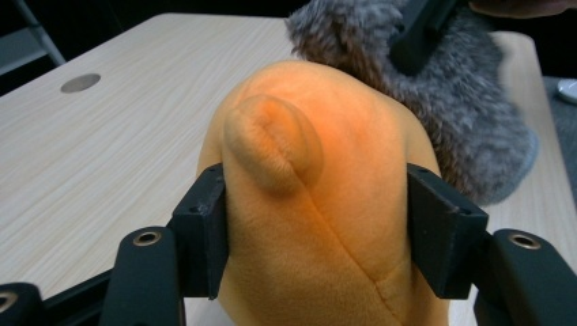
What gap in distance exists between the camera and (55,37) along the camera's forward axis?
5.268 feet

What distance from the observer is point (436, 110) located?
0.402 ft

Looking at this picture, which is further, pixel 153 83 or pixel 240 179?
pixel 153 83

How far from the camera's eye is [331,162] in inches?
3.02

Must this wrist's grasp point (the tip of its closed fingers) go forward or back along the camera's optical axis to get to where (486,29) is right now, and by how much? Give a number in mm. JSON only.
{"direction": "forward", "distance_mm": 23}

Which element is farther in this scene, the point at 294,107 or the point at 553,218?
the point at 553,218

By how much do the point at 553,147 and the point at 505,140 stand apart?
145 mm

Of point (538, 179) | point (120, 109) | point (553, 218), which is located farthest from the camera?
point (120, 109)

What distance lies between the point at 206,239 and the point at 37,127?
362 mm

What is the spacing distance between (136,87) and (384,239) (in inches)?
14.59

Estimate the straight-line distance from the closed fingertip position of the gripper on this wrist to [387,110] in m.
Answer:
0.04

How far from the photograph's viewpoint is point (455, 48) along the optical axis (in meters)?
0.13

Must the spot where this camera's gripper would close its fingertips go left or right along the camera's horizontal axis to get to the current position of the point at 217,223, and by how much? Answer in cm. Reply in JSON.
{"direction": "left", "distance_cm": 2.8}

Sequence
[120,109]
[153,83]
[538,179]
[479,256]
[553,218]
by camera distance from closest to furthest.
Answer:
[479,256] < [553,218] < [538,179] < [120,109] < [153,83]

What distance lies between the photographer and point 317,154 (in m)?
0.07

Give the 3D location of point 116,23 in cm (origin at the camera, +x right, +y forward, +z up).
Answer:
(-76.8, 130.7, 62.4)

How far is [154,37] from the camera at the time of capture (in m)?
0.48

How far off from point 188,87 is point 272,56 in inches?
4.51

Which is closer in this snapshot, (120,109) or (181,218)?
(181,218)

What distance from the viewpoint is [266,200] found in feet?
0.25

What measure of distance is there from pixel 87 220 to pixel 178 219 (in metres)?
0.20

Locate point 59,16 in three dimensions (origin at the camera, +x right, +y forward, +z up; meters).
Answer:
(-1.228, 1.570, 0.786)

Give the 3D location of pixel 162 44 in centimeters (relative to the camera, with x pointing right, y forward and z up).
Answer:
(-19.4, 45.3, 18.4)

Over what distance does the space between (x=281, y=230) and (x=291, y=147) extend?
22mm

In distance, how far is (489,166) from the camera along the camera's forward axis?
13.0 cm

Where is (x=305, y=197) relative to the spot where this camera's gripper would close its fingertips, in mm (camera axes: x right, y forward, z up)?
(-5, -38, -1)

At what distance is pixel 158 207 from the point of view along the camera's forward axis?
0.22m
